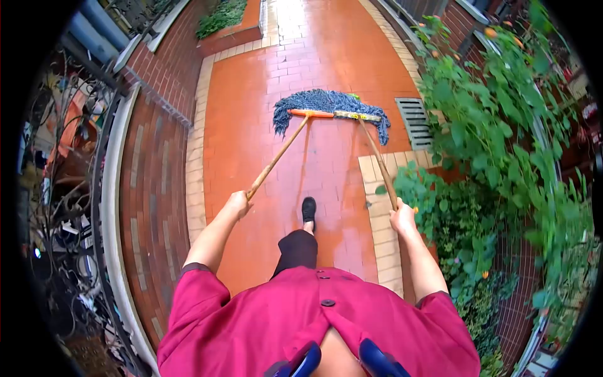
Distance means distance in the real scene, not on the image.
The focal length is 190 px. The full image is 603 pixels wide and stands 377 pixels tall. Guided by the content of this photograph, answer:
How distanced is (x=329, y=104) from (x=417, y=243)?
1.32m

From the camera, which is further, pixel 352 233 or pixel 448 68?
pixel 352 233

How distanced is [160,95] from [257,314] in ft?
5.22

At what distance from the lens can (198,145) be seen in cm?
145.5

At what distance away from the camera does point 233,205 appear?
1.565 feet

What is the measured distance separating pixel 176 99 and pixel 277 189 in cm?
119.5

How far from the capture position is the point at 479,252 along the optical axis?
0.55m

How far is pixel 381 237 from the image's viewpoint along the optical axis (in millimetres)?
1324

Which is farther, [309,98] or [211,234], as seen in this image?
[309,98]

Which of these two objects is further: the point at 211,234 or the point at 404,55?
the point at 404,55

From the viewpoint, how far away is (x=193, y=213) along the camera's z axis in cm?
134.1

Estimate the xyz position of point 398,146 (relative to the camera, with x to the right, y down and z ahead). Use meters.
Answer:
(0.681, -0.359, 1.393)

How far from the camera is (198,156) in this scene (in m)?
1.44

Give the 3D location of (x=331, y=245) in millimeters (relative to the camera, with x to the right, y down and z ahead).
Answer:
(131, 361, 1273)

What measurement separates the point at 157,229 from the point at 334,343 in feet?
4.36

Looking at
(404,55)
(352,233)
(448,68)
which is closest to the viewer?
(448,68)

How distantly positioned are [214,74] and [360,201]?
6.266 ft

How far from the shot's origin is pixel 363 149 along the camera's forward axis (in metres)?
1.42

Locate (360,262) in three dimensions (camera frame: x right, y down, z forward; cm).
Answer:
(33.5, 48.1, 124.1)

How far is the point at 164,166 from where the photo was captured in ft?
3.73

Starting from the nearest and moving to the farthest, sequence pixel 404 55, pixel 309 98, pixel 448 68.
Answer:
1. pixel 448 68
2. pixel 309 98
3. pixel 404 55

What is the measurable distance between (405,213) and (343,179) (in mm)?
898

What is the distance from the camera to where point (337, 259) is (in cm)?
128.0
